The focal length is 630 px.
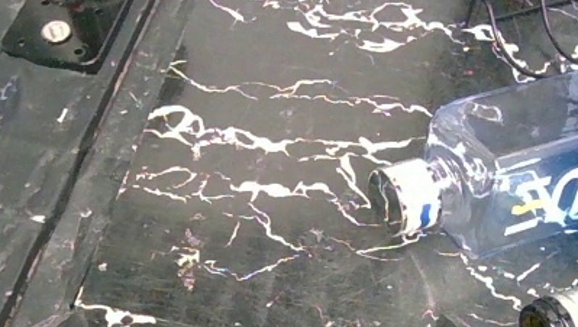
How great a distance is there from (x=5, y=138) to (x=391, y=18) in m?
0.276

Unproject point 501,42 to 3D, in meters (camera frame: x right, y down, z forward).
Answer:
(0.148, -0.083, 0.456)

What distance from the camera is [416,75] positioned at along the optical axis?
43.4cm

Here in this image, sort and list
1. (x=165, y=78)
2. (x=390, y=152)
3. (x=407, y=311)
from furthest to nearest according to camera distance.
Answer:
(x=165, y=78) > (x=390, y=152) > (x=407, y=311)

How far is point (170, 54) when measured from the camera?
0.438 metres

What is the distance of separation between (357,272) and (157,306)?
0.110 meters

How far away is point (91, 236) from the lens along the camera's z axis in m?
0.354

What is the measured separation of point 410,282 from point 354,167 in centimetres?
8.2

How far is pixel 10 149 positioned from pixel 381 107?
0.236 meters

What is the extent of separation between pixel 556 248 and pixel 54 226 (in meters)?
0.289

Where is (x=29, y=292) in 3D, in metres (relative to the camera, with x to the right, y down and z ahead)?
(-0.142, 0.071, 0.333)

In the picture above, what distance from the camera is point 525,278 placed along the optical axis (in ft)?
1.138

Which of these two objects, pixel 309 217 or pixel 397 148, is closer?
pixel 309 217

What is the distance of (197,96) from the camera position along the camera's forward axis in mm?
416

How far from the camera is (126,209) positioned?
0.363 metres

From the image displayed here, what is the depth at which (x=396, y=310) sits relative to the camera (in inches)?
13.08

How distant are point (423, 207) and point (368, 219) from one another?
78mm

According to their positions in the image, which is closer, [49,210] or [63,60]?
[49,210]

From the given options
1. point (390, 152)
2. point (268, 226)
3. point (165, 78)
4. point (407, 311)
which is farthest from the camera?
point (165, 78)

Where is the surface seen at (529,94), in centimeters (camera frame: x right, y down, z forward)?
(11.9, -3.3, 32.1)

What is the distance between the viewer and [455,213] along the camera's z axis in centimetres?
29.8

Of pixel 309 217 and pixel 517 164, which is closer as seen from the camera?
pixel 517 164

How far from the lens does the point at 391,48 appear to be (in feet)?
1.472
